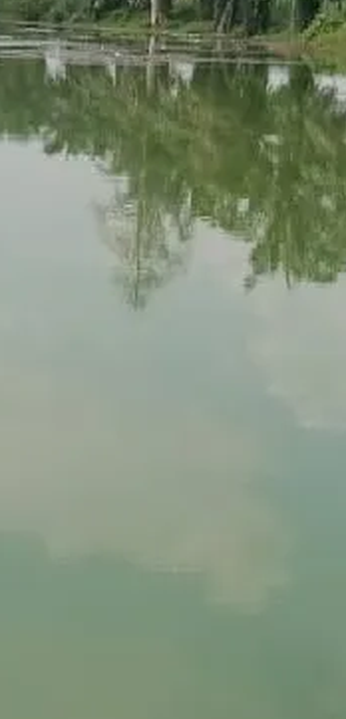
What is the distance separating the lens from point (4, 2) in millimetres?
56982

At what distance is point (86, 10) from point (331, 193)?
140 feet

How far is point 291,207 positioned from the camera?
11.8 m

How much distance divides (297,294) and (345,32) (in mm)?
28194

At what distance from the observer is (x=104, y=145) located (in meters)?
15.3

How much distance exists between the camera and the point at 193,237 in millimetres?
10343

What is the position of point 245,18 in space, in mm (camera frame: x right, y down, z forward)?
(2090, -9890, 42093)

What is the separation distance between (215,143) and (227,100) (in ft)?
17.6

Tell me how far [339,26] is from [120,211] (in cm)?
2664

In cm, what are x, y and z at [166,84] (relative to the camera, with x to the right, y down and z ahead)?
(-12, -442, 2319)

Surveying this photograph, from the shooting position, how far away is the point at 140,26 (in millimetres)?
47921

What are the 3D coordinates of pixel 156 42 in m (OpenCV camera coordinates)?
(-0.48, -8.69, 39.61)

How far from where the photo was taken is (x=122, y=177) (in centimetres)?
1302

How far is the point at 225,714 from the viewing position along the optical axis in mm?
3776

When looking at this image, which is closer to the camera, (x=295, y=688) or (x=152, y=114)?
(x=295, y=688)

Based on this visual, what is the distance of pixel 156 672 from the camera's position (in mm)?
3980

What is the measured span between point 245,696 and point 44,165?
10.3m

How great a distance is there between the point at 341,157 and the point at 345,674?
36.8 ft

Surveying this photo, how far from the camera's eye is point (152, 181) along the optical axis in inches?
505
